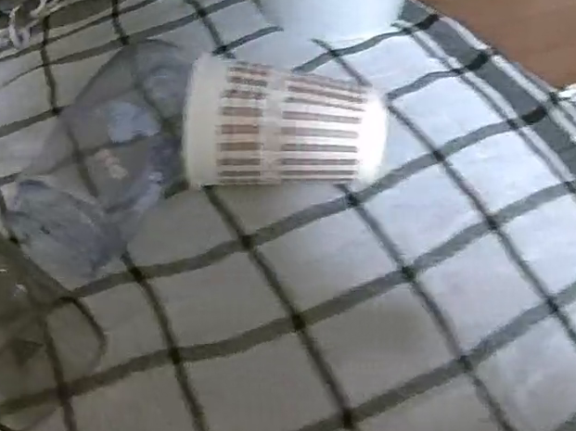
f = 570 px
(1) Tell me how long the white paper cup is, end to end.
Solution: about 96 millimetres
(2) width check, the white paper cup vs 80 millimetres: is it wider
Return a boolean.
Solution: false
